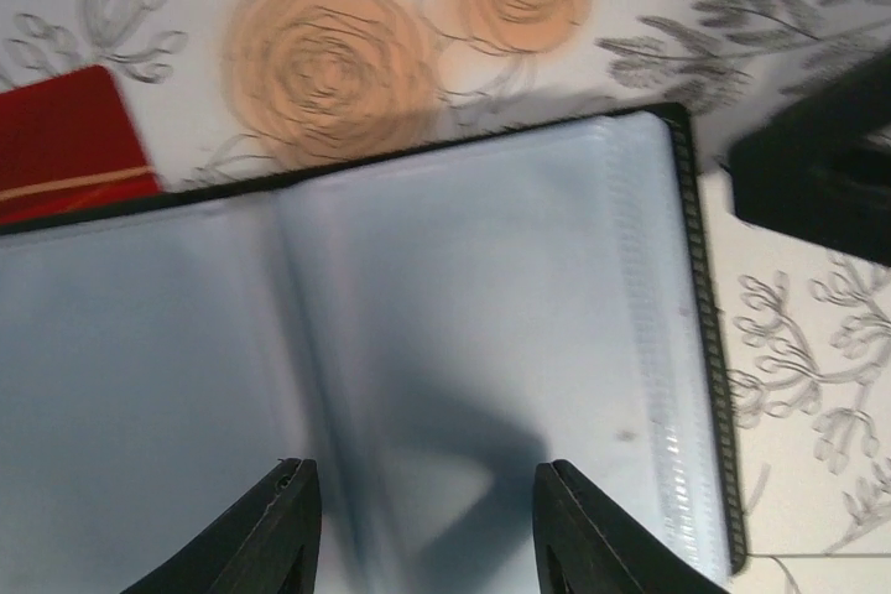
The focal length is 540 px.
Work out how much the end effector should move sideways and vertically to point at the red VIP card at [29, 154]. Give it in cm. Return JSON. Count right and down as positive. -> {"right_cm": -7.0, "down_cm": -5.5}
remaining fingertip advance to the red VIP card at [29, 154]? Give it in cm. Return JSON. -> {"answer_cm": 2.1}
